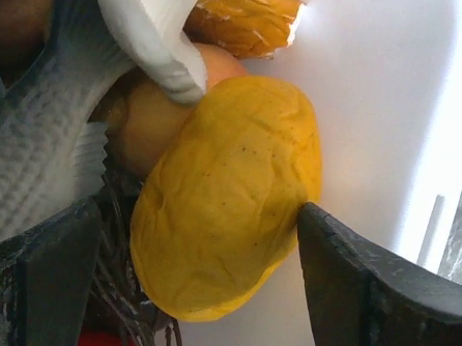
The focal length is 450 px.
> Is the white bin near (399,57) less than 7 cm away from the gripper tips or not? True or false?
false
